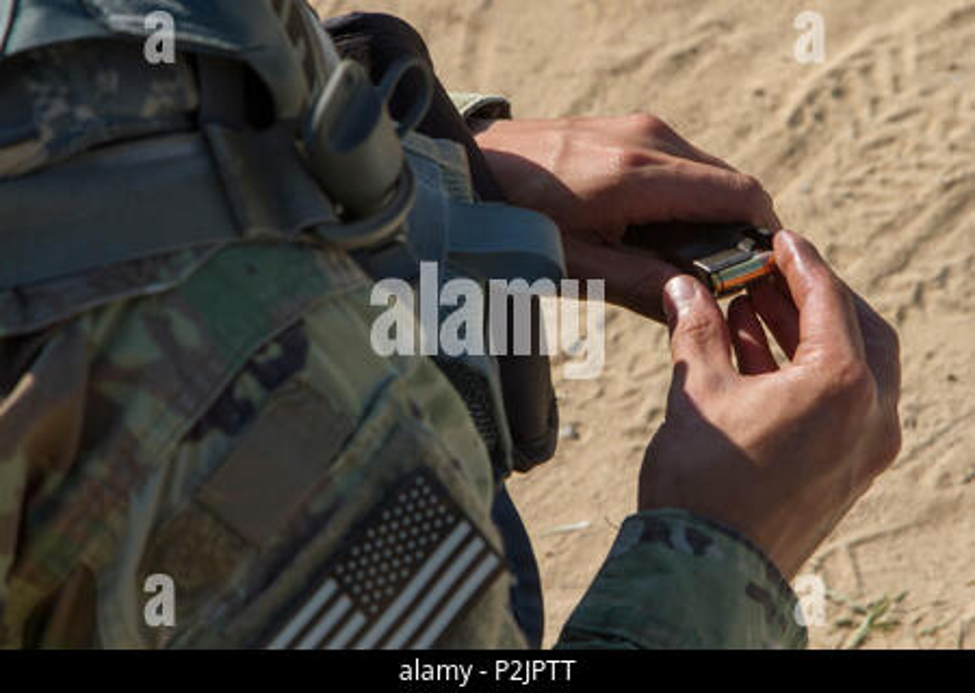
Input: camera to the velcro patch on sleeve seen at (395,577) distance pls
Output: 648 mm
